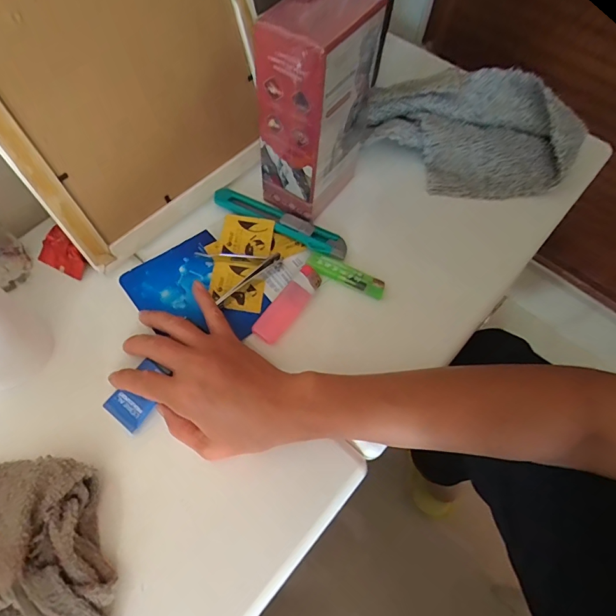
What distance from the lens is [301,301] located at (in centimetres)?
37.9

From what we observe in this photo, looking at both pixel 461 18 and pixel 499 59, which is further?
pixel 461 18

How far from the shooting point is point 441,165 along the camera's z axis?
18.14 inches

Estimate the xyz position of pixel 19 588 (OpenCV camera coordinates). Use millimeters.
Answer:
(-175, 170, 242)

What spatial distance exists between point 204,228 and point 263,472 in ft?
0.793

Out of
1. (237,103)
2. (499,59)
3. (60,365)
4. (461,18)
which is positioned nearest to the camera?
(60,365)

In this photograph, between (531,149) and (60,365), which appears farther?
(531,149)

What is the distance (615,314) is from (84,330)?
2.912 feet

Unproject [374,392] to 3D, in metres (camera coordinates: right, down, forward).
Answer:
(0.048, 0.061, 0.302)

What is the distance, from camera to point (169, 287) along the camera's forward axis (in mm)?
386

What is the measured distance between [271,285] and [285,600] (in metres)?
1.060

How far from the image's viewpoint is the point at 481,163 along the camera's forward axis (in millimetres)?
453

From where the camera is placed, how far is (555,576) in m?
0.431

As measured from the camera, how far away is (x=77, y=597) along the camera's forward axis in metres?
0.252

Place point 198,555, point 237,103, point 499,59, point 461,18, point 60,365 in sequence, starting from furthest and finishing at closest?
point 461,18 → point 499,59 → point 237,103 → point 60,365 → point 198,555

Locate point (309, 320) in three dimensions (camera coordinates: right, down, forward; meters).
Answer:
(0.001, 0.012, 0.376)

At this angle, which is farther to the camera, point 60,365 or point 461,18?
point 461,18

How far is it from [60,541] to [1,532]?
1.35 inches

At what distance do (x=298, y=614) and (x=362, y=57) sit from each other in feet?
4.080

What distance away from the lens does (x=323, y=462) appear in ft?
1.066

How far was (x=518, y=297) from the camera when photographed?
3.141ft

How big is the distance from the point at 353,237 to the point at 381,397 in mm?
345

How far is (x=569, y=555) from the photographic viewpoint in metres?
0.426
